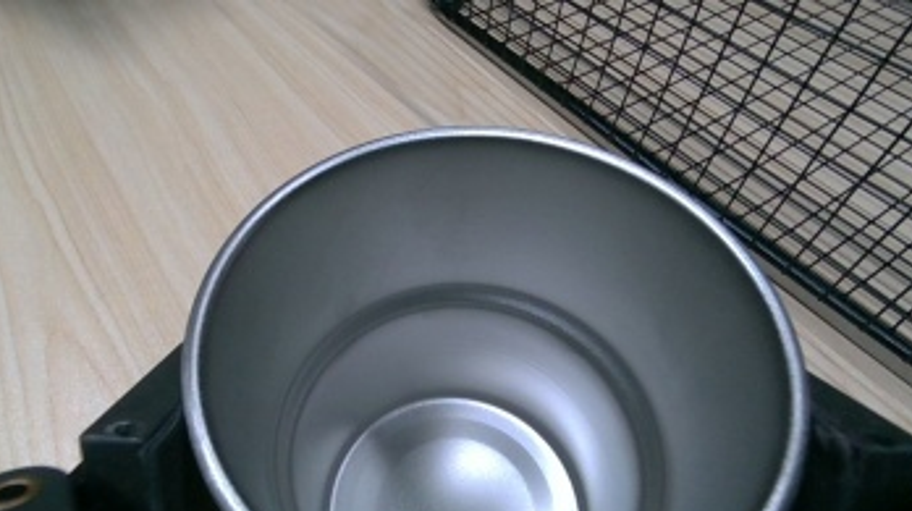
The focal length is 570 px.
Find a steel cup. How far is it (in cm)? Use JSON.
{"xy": [491, 381], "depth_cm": 12.0}
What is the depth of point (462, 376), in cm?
12.1
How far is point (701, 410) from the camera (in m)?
0.08
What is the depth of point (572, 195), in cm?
9.0
